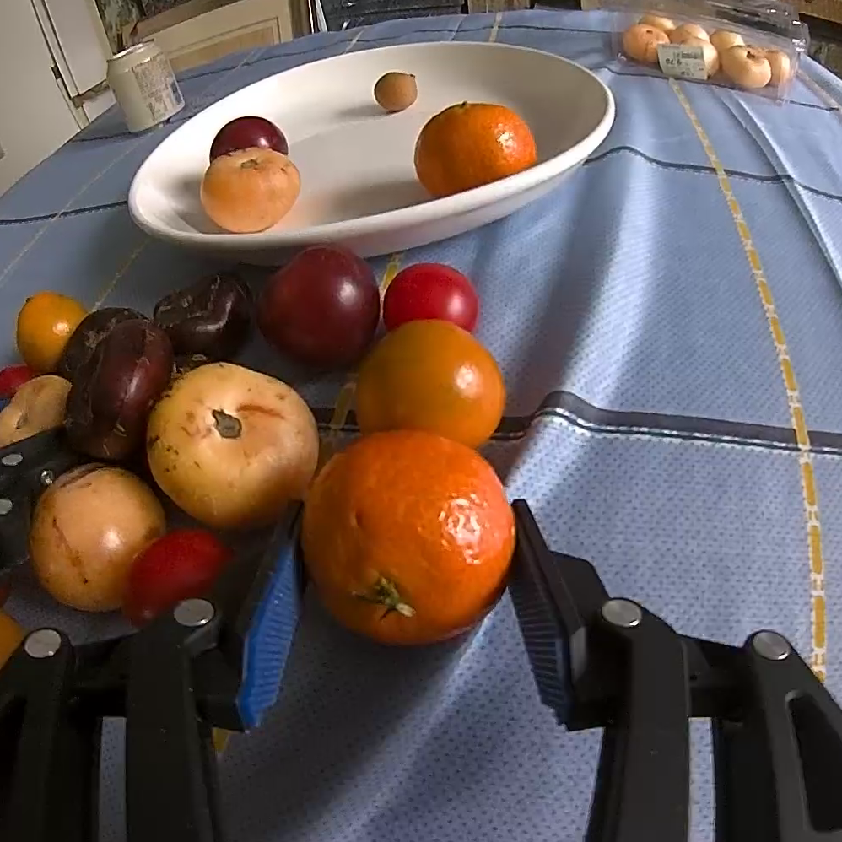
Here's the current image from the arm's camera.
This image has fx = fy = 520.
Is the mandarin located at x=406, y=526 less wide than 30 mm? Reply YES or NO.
NO.
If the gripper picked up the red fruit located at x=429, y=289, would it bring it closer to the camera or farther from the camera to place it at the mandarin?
Closer.
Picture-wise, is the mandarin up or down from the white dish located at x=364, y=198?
Down.
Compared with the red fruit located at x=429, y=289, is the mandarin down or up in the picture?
Down.
